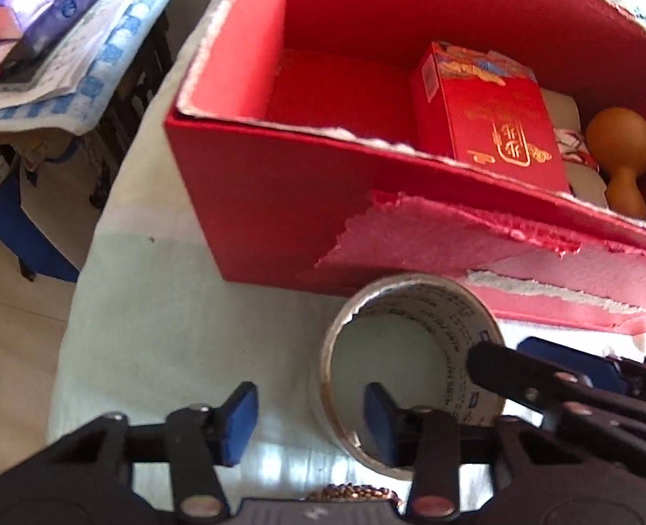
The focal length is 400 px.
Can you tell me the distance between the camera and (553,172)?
7.82 inches

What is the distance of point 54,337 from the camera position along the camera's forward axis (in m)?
0.87

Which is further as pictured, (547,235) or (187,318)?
(187,318)

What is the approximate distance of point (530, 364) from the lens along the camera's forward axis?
0.405 feet

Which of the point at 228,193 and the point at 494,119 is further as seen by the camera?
the point at 494,119

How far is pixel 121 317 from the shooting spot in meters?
0.19

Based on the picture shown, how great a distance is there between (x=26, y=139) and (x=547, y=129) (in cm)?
40.5

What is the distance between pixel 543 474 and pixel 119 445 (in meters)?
0.09

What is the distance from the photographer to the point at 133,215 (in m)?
0.21

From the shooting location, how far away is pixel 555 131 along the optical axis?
0.752ft

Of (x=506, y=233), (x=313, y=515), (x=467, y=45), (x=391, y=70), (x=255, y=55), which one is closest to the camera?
(x=313, y=515)

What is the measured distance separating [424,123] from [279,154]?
0.17 m

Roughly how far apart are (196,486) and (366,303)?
0.12 m

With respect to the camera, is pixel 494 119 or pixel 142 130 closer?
pixel 494 119

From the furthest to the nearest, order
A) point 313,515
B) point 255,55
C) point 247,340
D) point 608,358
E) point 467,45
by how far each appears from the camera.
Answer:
point 467,45
point 247,340
point 255,55
point 608,358
point 313,515

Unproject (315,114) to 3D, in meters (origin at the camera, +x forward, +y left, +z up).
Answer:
(0.245, 0.005, 0.097)

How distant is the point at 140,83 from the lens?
53.8cm

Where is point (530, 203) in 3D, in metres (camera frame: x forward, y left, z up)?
(0.095, -0.056, 0.017)

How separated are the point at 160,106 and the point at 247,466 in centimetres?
23.7

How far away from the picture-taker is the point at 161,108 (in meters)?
0.25

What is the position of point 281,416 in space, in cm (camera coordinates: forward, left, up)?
(18.4, 2.0, -7.5)

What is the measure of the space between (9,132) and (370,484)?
1.255 feet

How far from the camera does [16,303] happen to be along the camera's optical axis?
2.901 feet
